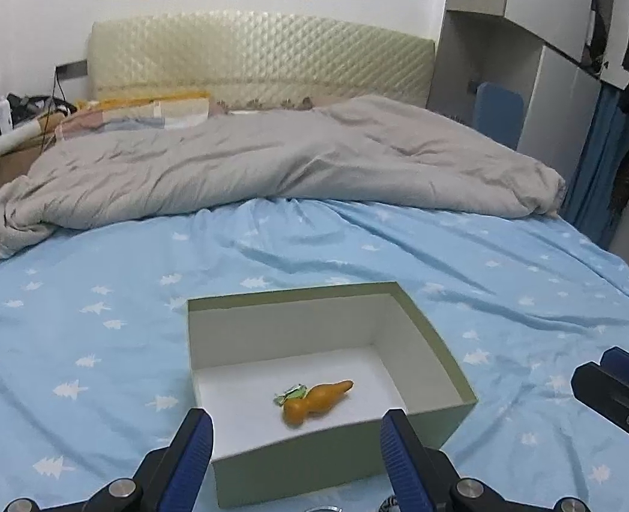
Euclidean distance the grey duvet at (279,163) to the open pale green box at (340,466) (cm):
64.7
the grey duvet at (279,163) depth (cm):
79.4
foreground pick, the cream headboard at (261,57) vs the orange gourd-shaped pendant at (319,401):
orange gourd-shaped pendant
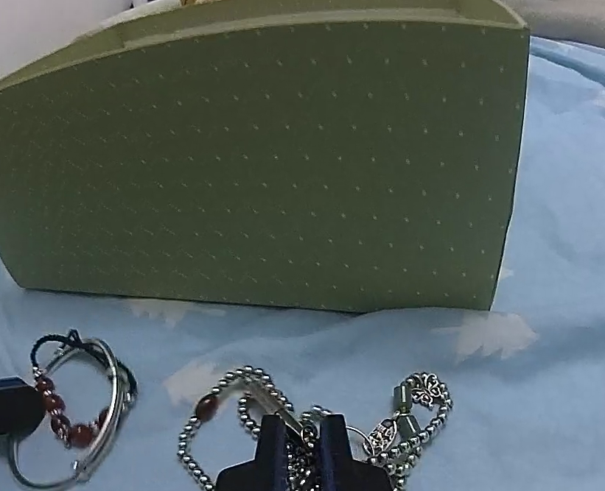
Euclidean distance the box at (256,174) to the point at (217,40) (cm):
4.6
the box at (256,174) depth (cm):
14.7
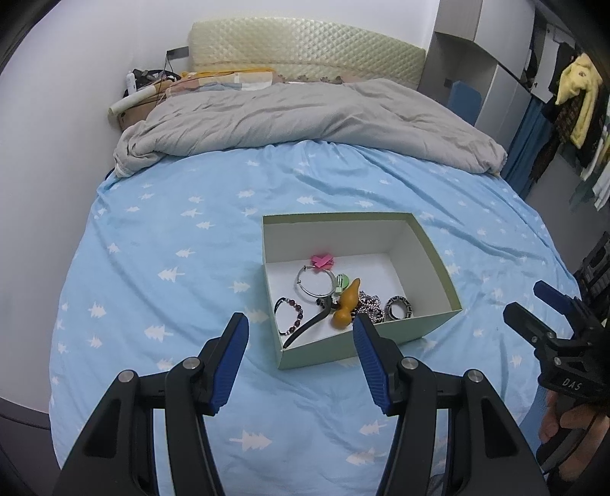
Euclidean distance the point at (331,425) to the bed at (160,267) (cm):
36.9
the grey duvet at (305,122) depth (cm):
62.2
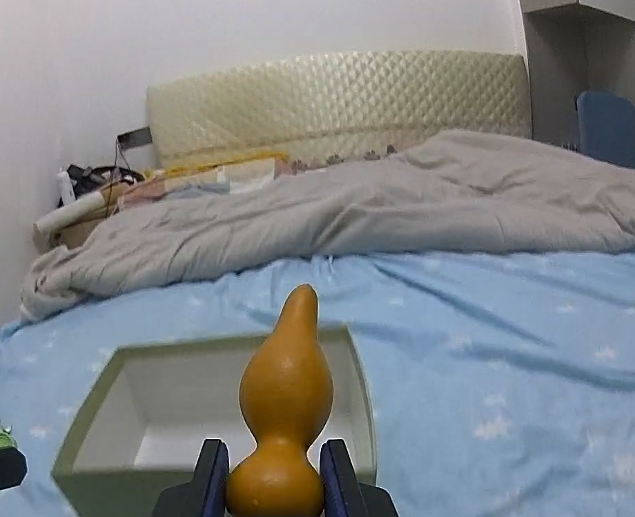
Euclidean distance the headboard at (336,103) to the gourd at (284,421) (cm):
184.0
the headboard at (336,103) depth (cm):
179.4
